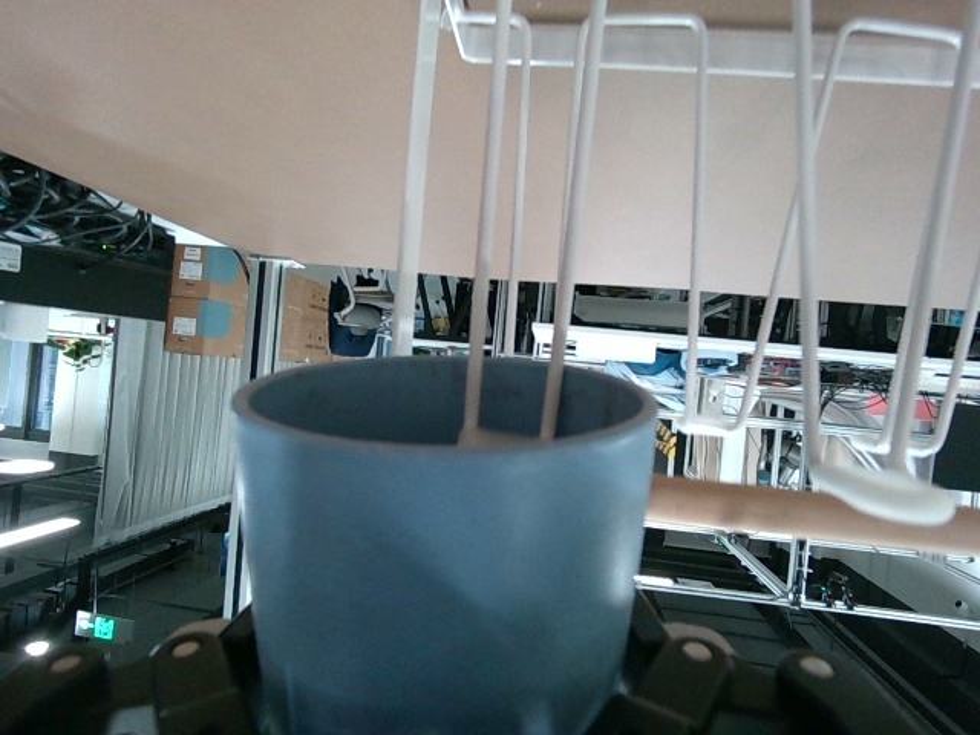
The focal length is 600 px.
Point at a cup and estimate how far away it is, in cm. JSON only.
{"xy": [444, 585], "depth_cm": 9.3}
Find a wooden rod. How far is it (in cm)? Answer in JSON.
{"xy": [737, 509], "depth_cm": 16.3}
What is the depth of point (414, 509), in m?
0.09
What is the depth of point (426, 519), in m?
0.09
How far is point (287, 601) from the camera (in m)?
0.10
